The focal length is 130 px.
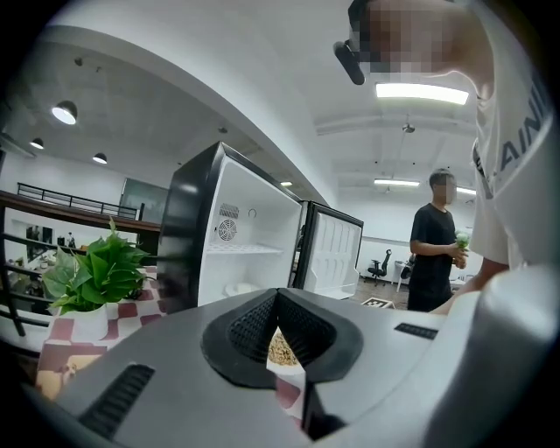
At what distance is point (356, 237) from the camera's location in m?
0.665

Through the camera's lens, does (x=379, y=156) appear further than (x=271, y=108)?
Yes

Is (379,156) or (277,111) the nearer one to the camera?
(277,111)

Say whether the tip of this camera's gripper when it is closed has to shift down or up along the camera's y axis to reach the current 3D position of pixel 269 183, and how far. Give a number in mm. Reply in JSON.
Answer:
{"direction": "up", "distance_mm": 167}

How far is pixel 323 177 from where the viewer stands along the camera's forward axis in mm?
3114

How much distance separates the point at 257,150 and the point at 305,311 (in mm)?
3619

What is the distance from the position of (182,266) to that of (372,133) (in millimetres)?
3557

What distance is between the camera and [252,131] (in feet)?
4.320

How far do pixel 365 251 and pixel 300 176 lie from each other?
3569 mm

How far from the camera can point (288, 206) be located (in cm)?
53.0

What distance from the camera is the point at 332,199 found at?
13.169 ft

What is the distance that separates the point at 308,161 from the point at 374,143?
1.778 meters

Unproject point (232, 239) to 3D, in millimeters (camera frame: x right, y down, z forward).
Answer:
(-179, 61, 516)

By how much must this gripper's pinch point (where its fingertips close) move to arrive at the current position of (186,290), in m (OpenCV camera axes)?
(-0.177, 0.073, 0.096)

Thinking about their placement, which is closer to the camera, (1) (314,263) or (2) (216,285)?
(2) (216,285)

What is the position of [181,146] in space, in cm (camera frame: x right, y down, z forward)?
(-260.6, -213.3, 285.1)

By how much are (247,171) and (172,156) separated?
4925mm

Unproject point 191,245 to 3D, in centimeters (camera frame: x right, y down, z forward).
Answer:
(-15.1, 3.8, 20.9)

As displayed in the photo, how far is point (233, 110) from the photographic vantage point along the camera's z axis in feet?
3.329

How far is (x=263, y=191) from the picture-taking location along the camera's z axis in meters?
0.397

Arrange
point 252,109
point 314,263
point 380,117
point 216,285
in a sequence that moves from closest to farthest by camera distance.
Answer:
1. point 216,285
2. point 314,263
3. point 252,109
4. point 380,117

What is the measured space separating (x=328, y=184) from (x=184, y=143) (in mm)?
4082

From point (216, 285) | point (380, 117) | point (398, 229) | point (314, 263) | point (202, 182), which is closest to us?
point (202, 182)

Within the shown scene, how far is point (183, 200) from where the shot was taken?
0.268 m

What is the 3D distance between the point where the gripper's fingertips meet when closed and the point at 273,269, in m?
0.473

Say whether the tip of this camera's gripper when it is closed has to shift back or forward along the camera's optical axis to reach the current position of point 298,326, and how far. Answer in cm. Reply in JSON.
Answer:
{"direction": "back", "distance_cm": 3.4}

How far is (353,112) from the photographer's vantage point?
1887 millimetres
